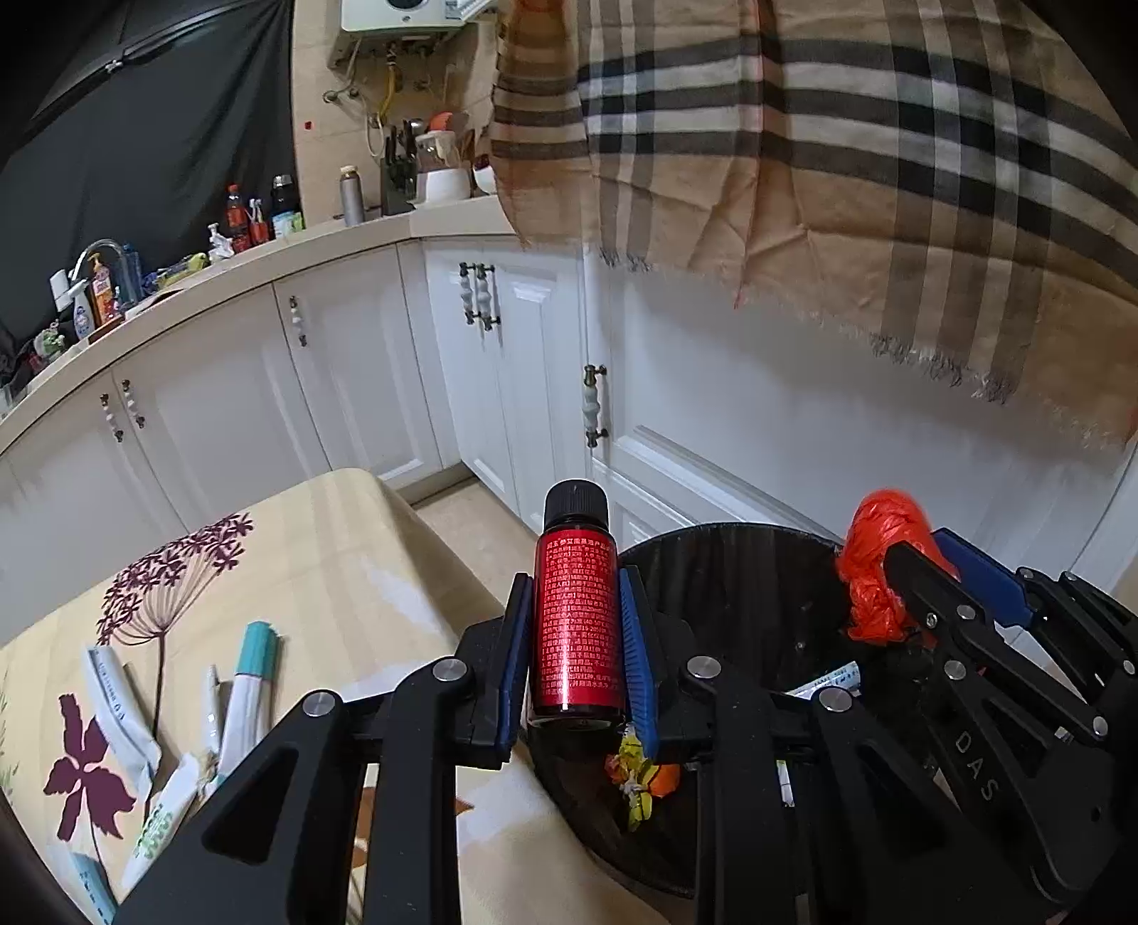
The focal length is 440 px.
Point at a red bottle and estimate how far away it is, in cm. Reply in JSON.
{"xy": [575, 679], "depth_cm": 9.0}
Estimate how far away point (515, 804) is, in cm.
11.8
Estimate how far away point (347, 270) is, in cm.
77.9
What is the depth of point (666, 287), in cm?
40.6
